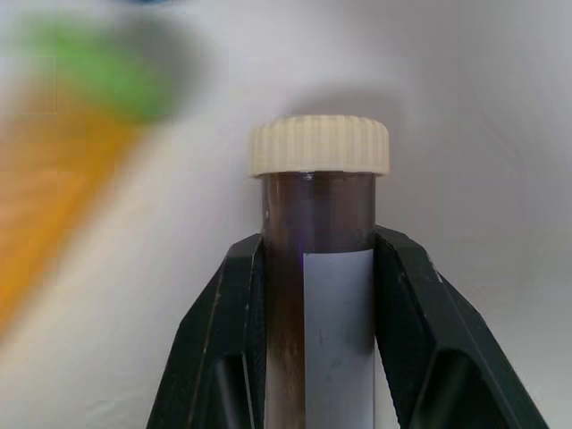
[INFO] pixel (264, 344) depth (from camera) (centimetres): 7.8
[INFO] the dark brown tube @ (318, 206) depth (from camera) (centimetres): 7.7
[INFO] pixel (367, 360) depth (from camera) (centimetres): 8.1
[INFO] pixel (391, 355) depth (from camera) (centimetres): 7.4
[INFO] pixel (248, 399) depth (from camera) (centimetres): 6.3
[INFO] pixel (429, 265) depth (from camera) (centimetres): 7.1
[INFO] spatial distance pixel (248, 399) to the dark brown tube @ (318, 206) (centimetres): 4.0
